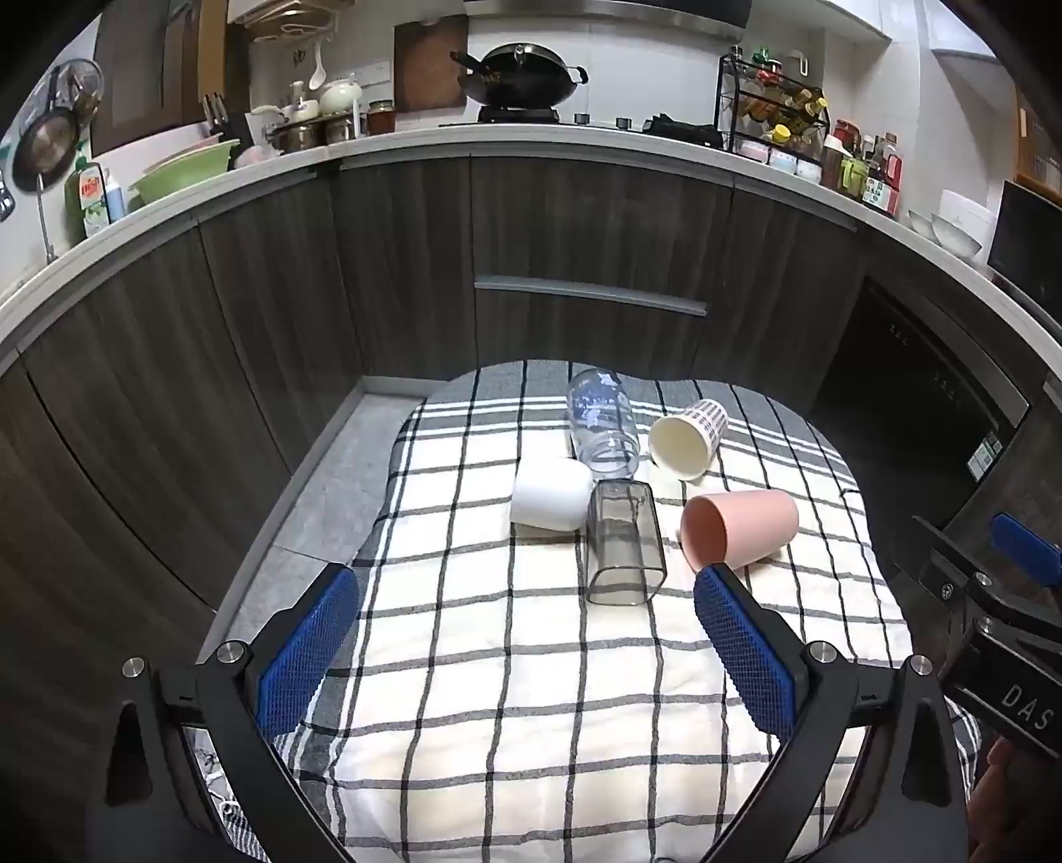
Question: If the pink cup at <741, 527> tows the white cup at <550, 495> behind it, which way is the pair heading in the image, left or right?
Answer: right

Question: Looking from the camera, should the label 'the pink cup at <741, 527> is on the left of the white cup at <550, 495>' be rejected?
Answer: yes

